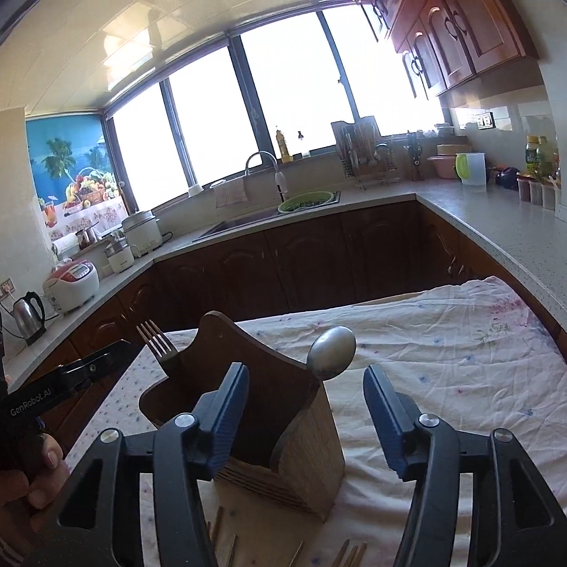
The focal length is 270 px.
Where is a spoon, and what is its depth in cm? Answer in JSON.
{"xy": [330, 355], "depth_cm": 15.6}
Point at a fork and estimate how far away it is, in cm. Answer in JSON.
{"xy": [158, 343], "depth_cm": 21.9}
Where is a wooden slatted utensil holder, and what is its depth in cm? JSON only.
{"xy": [287, 457], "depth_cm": 12.8}
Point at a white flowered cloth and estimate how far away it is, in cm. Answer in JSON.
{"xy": [468, 351], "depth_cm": 30.4}
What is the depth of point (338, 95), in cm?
141.3
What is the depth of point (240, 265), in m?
1.324
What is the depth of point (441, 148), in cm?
119.9
